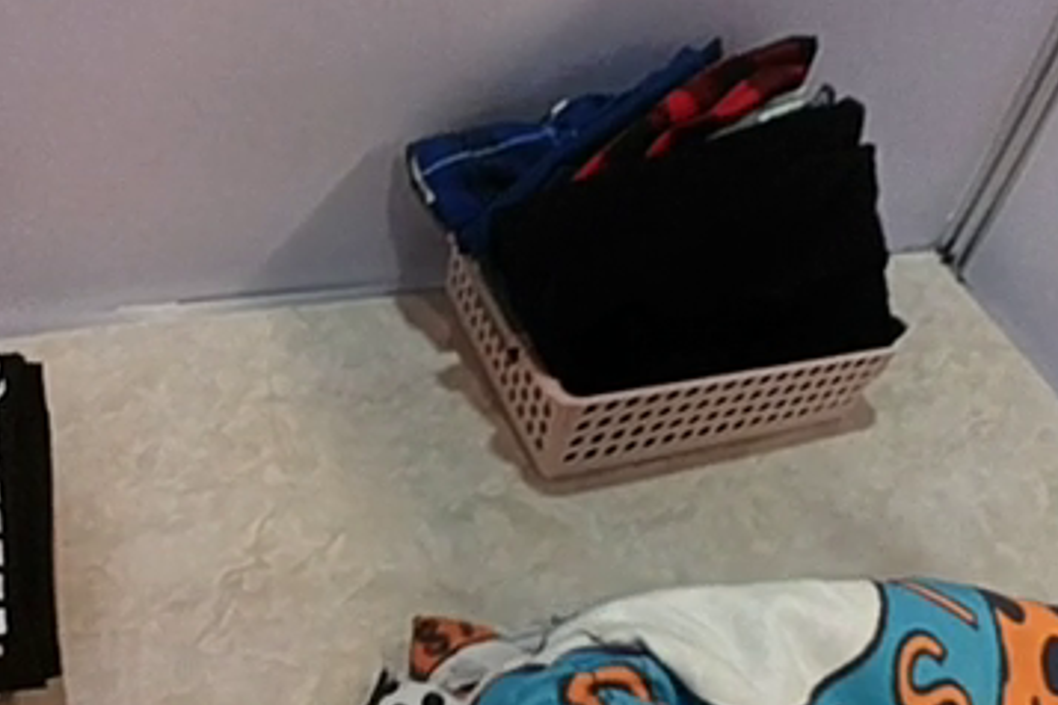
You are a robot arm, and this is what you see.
The black garment @ (715, 259) sits, compared with the cloth @ (484, 170), to the right in the photo.
From the black garment @ (715, 259), the spot where the pink basket @ (576, 436) is lies, in the camera's frame, 8.9 cm left, 11.3 cm down and 3.7 cm back.
the on-screen vertical direction for getting the cloth @ (484, 170) to the pink basket @ (576, 436) is down
